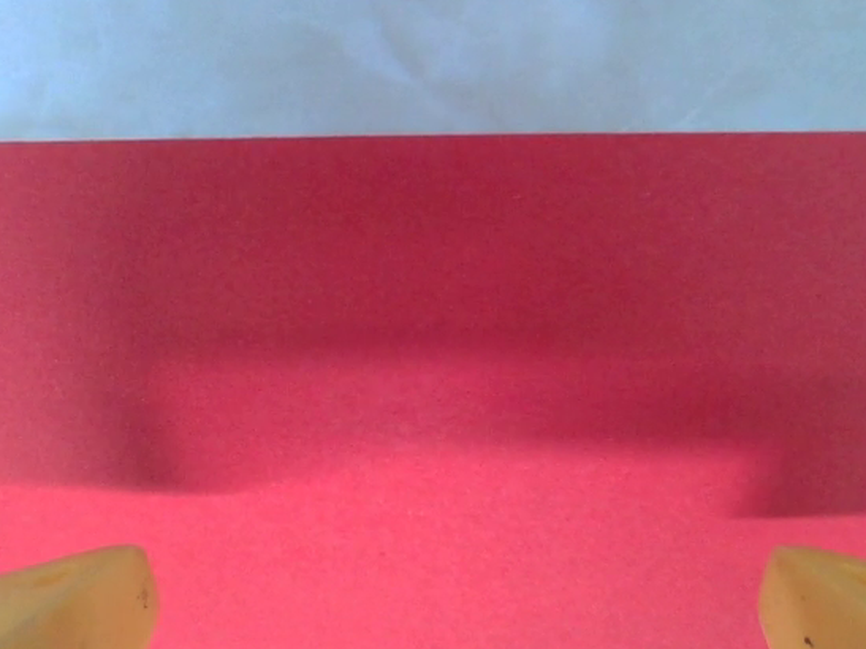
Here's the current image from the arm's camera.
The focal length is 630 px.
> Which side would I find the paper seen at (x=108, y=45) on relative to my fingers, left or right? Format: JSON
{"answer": "left"}
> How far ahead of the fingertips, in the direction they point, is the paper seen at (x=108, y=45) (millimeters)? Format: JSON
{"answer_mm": 22}
